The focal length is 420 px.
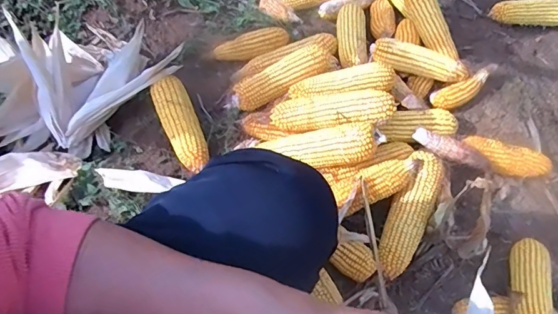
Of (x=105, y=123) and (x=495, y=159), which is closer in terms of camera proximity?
(x=495, y=159)

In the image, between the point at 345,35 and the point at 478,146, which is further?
the point at 345,35

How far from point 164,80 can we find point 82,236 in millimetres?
528

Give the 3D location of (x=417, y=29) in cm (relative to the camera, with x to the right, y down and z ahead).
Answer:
(29.4, -27.2, 87.0)

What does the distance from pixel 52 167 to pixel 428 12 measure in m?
0.79

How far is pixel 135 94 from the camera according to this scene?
2.657 feet

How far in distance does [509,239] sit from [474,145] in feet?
0.61

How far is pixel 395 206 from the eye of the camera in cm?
68.6

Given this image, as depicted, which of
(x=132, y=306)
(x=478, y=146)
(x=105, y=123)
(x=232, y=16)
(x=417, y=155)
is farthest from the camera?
(x=232, y=16)

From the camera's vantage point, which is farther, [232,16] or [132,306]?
[232,16]

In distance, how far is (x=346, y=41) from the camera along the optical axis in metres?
0.87

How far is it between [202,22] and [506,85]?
0.66m

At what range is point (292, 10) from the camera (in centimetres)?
97.3

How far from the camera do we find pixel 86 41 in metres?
1.02

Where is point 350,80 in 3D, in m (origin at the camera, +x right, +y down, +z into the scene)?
(0.129, -0.138, 0.748)

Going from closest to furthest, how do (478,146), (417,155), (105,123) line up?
1. (417,155)
2. (478,146)
3. (105,123)

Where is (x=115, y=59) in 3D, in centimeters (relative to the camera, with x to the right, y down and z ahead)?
(-32.7, -19.8, 85.9)

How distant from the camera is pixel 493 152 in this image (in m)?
0.75

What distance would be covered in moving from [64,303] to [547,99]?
3.140 ft

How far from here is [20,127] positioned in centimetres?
82.7

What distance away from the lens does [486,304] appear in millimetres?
333

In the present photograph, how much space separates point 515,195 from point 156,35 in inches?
32.29

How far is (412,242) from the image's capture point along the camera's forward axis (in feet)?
2.21
